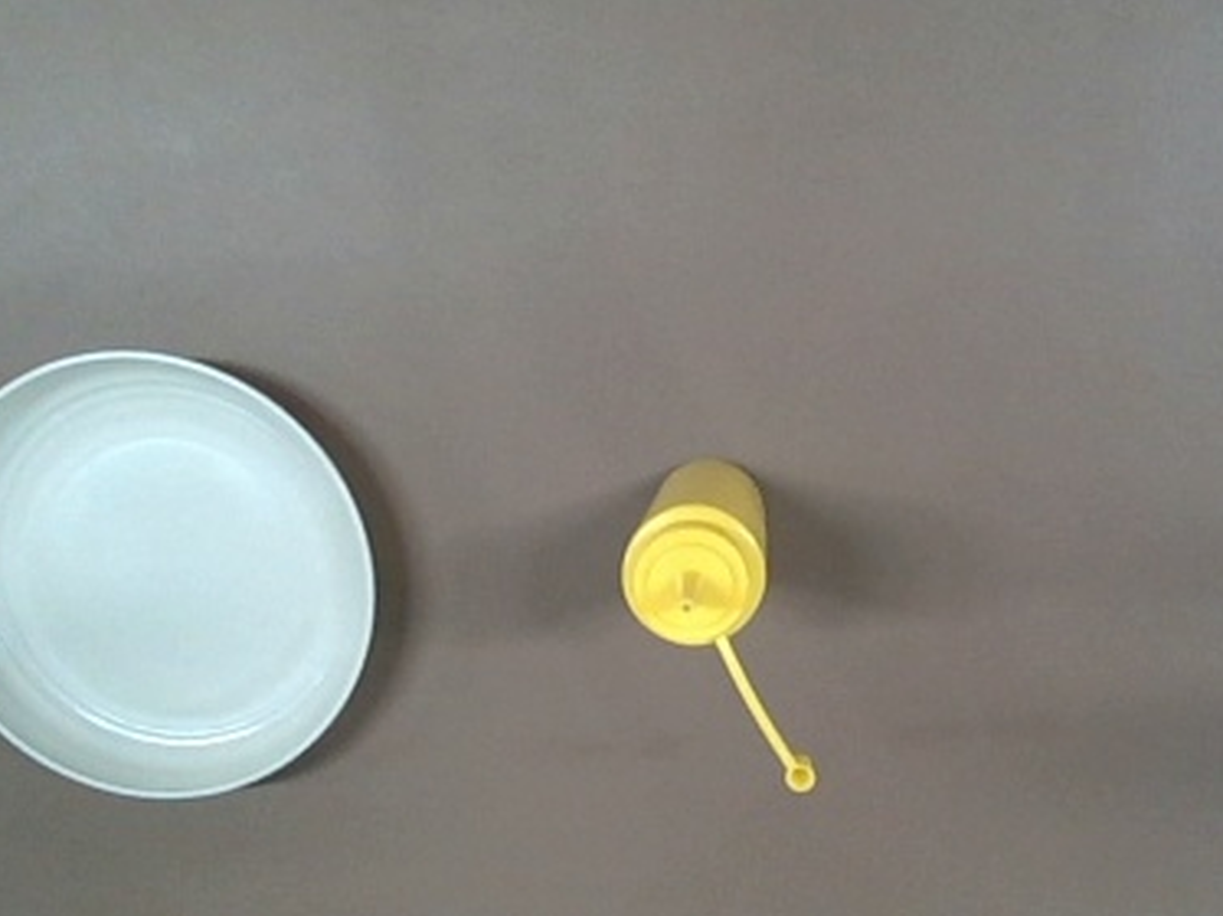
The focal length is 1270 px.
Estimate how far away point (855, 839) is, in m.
0.584
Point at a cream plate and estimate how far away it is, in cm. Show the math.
Pixel: (142, 538)
Opposite edges: (147, 354), (147, 796)
Apparent size = 796 - 354 = 442 px
True size ~ 19.6 cm
Depth = focal length * true size / apparent size = 1270 * 19.6 / 442 = 56.3 cm
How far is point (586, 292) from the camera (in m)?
0.539
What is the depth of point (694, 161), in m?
0.529
